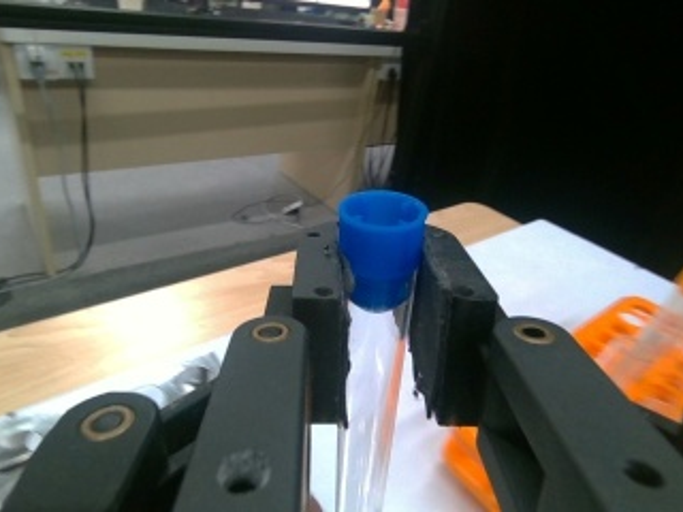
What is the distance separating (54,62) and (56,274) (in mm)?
660

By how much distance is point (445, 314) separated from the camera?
8.0cm

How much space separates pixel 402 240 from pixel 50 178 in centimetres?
155.6

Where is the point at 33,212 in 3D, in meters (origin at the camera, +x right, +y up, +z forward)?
(-0.919, 0.130, 1.342)

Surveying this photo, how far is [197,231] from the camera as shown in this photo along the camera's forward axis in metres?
1.81

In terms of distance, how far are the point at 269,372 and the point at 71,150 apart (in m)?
1.48

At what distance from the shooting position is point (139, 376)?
29.7cm

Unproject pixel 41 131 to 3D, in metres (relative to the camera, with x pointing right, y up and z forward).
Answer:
(-0.817, 0.340, 1.227)

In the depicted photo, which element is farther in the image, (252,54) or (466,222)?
(252,54)

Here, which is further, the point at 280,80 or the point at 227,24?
the point at 280,80

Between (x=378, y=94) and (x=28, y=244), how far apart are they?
138.7cm

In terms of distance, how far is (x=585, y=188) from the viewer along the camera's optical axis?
3.868 ft

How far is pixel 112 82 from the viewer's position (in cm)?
127.0

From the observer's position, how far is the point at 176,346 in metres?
0.35

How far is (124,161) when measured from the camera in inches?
55.08

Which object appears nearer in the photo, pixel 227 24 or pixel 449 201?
pixel 227 24

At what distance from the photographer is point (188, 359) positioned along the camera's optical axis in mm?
316
